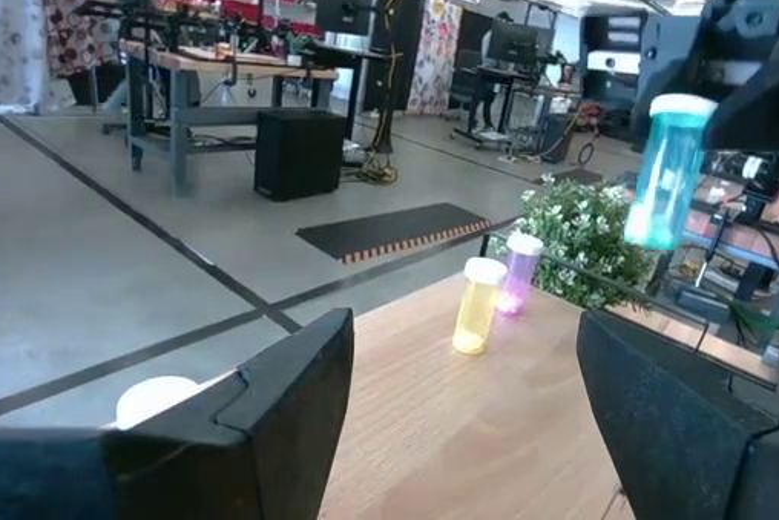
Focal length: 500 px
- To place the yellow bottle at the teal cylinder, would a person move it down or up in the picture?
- Up.
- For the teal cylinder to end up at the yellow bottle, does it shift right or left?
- Left.
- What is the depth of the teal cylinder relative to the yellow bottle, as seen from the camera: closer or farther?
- Closer.
